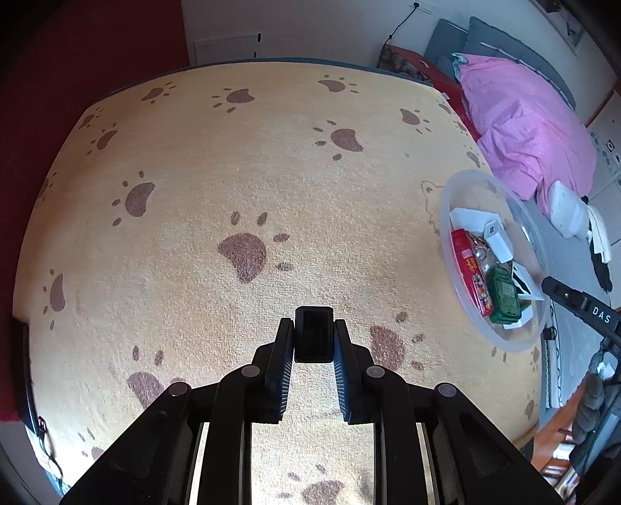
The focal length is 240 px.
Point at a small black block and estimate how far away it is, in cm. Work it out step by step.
Position in the image: (313, 334)
Endpoints: (314, 363), (315, 306)
Size in the image = sqrt((315 - 314)^2 + (363 - 306)^2) = 57 px
Actual size ≈ 2.8 cm
Distance from the camera = focal length * actual size / size in the image = 240 * 2.8 / 57 = 11.8 cm
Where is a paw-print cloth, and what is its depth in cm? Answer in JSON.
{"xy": [233, 175], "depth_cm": 22.3}
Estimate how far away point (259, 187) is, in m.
0.22
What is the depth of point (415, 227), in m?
0.23
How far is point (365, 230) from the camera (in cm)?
22.3
